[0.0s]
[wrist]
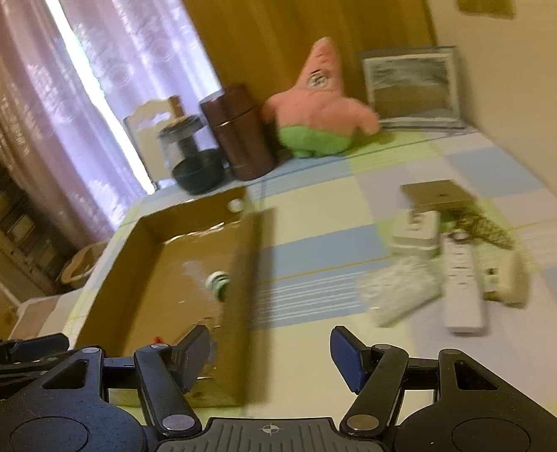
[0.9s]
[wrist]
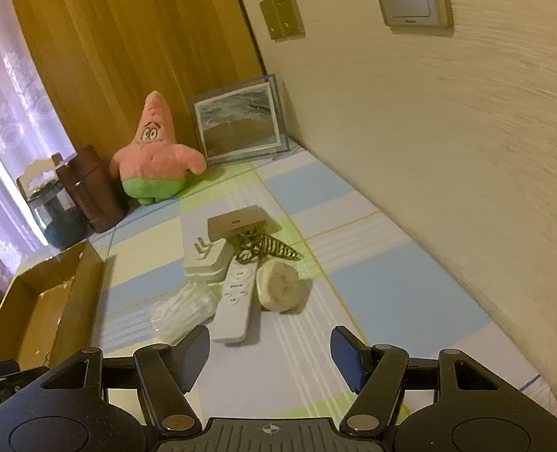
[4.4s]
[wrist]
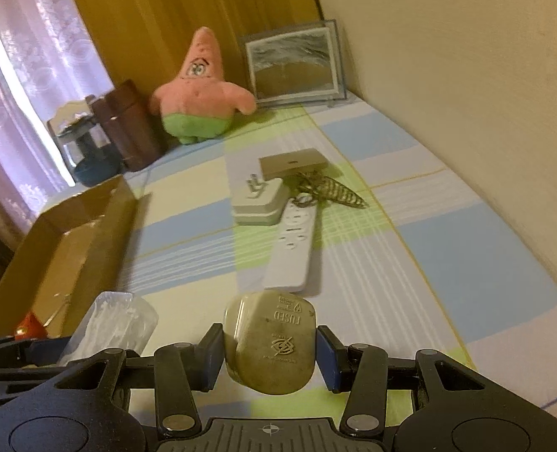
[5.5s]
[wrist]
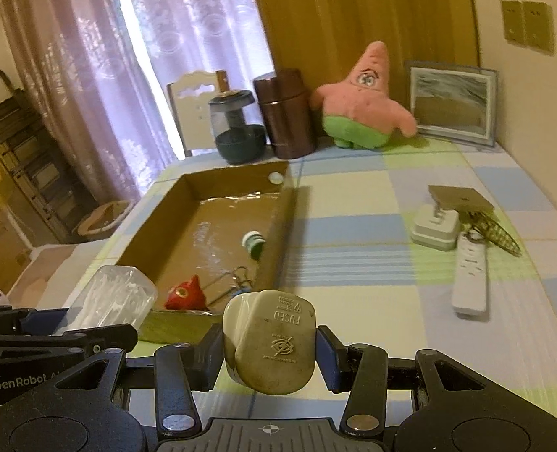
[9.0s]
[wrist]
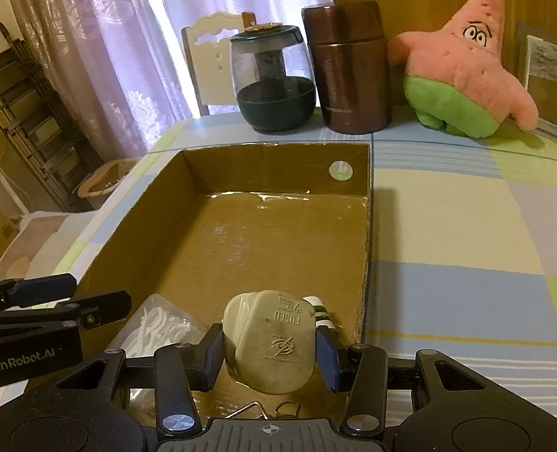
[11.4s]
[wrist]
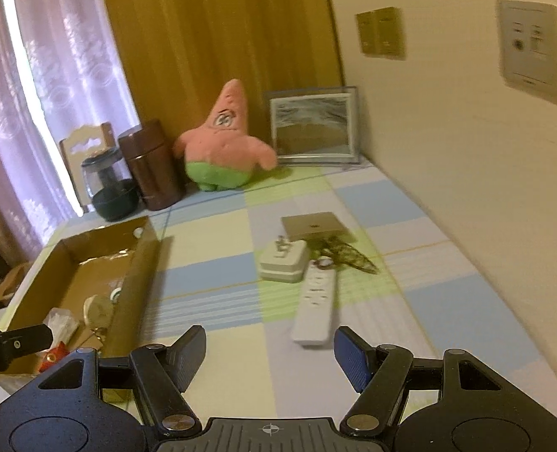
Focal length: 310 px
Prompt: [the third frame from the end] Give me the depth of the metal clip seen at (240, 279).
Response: 41.2 centimeters

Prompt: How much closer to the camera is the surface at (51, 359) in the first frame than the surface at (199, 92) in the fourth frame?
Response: 118.0 centimeters

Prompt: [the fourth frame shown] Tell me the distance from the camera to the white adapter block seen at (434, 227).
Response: 36.9 centimeters

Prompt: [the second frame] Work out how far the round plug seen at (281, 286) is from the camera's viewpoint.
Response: 32.2 centimeters

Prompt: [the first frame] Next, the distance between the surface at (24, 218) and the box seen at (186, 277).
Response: 209.5 centimeters

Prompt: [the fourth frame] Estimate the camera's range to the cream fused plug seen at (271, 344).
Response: 11.8 centimeters

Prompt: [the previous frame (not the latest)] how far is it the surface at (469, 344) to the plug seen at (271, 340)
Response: 16.2 centimeters

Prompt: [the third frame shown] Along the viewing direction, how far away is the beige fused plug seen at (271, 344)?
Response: 11.9 centimeters

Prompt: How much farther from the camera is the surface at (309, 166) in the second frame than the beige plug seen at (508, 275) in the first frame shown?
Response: 36.3 centimeters

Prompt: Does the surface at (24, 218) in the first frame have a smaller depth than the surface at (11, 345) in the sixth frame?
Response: no

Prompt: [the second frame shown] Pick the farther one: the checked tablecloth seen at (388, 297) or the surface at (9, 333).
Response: the surface at (9, 333)

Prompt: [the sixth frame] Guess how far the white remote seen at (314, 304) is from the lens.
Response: 34.6 centimeters

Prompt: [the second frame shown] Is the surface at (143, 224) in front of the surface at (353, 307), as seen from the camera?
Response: no

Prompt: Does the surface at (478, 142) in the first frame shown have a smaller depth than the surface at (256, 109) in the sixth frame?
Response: yes

